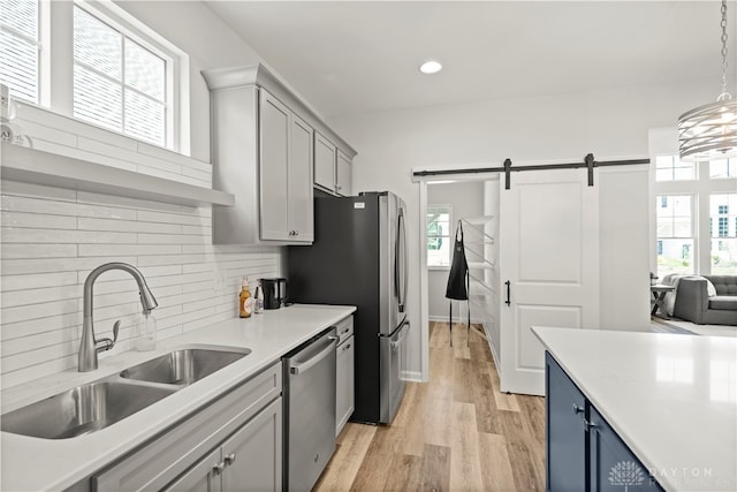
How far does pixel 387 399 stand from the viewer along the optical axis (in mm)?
2766

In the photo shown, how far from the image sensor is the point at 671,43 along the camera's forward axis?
2.60 meters

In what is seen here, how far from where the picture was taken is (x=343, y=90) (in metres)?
3.36

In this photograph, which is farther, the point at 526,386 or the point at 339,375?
the point at 526,386

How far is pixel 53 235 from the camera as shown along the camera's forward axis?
53.3 inches

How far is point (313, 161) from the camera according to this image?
2842 mm

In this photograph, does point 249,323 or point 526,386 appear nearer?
point 249,323

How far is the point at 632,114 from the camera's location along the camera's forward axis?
10.7 ft

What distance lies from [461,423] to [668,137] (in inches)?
137

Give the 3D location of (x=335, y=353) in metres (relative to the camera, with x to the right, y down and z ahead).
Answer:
(-0.21, 0.68, 2.28)

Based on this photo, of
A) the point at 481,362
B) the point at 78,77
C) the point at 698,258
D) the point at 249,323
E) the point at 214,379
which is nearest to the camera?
the point at 214,379

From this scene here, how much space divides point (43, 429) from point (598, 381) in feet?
5.91

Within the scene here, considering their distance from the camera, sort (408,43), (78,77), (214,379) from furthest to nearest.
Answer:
(408,43) → (78,77) → (214,379)

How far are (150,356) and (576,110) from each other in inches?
151

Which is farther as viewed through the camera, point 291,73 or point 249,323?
point 291,73

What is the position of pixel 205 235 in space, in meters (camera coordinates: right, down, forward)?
(-0.97, -0.06, 2.13)

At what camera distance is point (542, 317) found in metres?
3.39

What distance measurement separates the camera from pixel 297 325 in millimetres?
2107

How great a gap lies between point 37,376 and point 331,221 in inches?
74.7

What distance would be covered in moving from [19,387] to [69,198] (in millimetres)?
693

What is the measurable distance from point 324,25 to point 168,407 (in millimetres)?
2376

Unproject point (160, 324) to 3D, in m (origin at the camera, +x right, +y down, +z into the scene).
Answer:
(-1.05, 0.40, 1.81)

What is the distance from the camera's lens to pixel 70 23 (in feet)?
4.85
